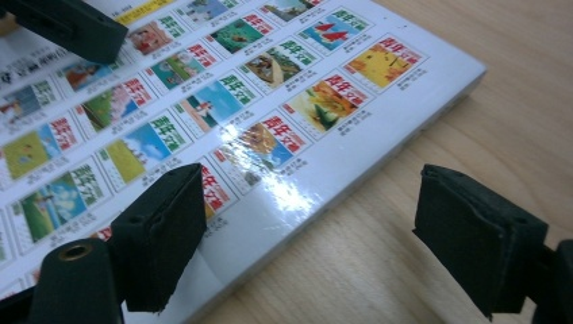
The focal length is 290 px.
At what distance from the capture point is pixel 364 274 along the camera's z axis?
4.30 inches

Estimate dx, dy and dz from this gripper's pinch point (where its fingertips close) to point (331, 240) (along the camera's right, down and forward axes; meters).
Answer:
(0.010, 0.025, 0.004)

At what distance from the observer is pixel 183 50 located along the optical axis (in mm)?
152

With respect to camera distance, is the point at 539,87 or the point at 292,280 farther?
the point at 539,87

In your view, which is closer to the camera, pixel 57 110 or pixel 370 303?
pixel 370 303

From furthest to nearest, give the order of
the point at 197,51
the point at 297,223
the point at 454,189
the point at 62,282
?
the point at 197,51 → the point at 297,223 → the point at 454,189 → the point at 62,282

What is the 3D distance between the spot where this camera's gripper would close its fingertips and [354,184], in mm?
18

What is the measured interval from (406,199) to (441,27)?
116 mm

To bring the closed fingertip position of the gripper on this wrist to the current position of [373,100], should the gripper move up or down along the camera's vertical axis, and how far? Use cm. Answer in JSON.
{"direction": "up", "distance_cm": 3.3}

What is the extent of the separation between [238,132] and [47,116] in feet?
0.308

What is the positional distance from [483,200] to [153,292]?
0.076m

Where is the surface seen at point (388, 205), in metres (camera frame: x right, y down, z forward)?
(0.043, 0.018, 0.122)

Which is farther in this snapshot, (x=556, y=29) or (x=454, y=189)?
(x=556, y=29)

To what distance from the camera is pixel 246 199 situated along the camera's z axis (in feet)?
0.354

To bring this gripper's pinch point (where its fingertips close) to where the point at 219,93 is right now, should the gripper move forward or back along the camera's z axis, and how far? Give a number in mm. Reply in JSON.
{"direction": "forward", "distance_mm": 23}

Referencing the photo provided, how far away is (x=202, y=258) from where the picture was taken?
9.9cm

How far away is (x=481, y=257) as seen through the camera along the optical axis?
0.065 metres

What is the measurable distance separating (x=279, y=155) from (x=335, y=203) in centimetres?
2.9

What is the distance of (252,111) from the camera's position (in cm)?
12.9

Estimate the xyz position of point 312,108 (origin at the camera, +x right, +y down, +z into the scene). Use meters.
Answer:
(0.012, -0.023, 0.126)

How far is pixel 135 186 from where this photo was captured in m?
0.115

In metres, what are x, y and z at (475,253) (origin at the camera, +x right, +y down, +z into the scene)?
(0.044, 0.021, 0.067)

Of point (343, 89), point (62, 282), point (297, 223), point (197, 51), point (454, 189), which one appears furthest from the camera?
point (197, 51)

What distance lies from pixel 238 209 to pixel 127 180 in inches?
1.90

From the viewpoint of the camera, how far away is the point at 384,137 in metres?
0.117

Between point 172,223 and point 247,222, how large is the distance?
38 millimetres

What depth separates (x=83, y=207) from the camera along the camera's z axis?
11.3cm
